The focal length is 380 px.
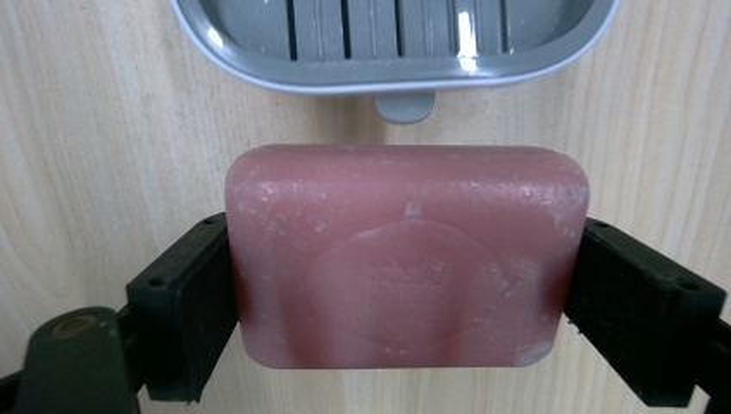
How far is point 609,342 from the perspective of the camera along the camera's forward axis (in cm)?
7.2

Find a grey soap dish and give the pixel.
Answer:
(397, 43)

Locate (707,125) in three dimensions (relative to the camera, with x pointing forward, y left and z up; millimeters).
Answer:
(177, -163, 39)

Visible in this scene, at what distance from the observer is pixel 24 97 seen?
14.8cm

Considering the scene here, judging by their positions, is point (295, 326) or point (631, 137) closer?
point (295, 326)

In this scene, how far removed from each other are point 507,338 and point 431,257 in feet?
0.086

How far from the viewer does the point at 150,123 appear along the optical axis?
0.155 metres

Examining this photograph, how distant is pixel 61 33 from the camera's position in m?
0.142

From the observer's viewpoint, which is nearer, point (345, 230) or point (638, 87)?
point (345, 230)

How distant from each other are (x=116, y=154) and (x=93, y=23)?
0.050 meters

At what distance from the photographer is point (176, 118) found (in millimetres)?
155

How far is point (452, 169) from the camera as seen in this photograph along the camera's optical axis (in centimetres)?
7.0

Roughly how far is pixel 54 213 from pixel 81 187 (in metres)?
0.018

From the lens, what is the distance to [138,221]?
167mm

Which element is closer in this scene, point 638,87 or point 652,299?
point 652,299

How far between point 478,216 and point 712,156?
188 mm

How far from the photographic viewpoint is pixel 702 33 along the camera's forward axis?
16.4 cm

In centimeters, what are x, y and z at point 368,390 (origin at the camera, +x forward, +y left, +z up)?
(20.7, -0.2, -10.2)
